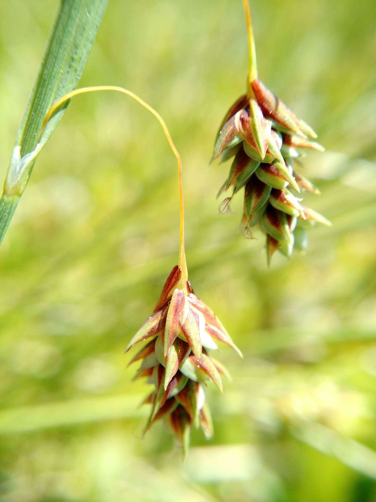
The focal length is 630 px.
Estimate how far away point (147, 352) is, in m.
0.046
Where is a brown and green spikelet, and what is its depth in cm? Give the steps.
Pixel: (180, 359)
Edge pixels: (177, 265), (183, 455)
Size in the image = sqrt((183 - 177)**2 + (455 - 265)**2) = 190 px
Real size ~ 1.3 cm
Distance = focal length * real size / size in the image = 630 * 1.3 / 190 = 4.3 cm
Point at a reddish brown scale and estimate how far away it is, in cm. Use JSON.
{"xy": [274, 107], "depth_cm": 4.3}
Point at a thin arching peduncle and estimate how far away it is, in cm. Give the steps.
Pixel: (170, 141)
Edge pixels: (93, 87), (185, 287)
Size in the image = sqrt((185 - 93)**2 + (287 - 87)**2) = 220 px
Real size ~ 1.4 cm
Distance = focal length * real size / size in the image = 630 * 1.4 / 220 = 4.0 cm
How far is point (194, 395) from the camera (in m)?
0.046
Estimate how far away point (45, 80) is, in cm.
3.9
